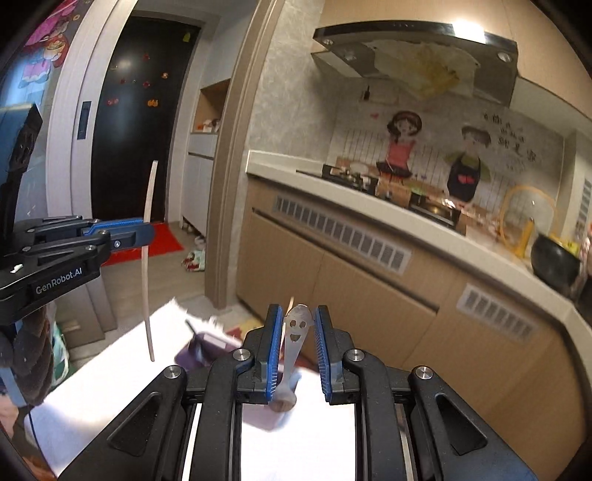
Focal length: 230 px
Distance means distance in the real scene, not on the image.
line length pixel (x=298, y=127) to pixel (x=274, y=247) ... 675 millimeters
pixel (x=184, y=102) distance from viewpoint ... 1643 millimeters
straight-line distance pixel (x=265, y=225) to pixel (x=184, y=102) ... 1720 millimeters
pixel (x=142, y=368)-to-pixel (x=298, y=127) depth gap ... 777 millimeters
